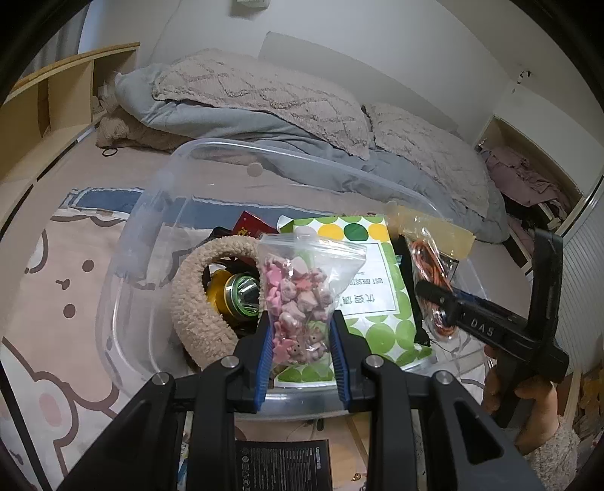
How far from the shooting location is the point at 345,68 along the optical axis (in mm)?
682

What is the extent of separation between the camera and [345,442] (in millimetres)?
229

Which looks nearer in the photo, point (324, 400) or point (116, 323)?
point (116, 323)

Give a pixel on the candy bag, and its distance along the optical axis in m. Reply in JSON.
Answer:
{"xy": [298, 302], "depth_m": 0.119}

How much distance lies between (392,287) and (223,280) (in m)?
0.159

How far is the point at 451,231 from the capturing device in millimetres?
256

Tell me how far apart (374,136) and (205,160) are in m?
0.621

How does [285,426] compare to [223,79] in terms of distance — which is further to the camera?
[223,79]

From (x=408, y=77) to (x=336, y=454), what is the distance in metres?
1.197

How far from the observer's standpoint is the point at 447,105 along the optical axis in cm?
75.9

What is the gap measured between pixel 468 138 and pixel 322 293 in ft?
4.526

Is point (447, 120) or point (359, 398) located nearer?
point (359, 398)

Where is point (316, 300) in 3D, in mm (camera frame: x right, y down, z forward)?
(9, 21, 121)

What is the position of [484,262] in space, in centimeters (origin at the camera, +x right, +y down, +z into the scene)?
(72.2, 1.1, 70.1)

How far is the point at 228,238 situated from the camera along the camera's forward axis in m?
0.208

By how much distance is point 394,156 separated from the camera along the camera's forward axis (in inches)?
25.57

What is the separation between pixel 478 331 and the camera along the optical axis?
13.4 cm

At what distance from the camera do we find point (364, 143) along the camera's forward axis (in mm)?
611
